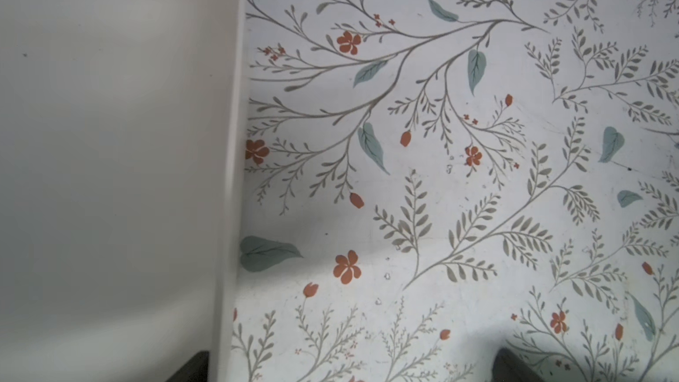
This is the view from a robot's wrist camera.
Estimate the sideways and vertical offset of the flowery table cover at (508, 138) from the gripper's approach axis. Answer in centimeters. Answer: Right 10.8 centimeters; up 3.1 centimeters.
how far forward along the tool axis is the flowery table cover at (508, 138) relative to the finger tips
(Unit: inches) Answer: ~5.3 inches.
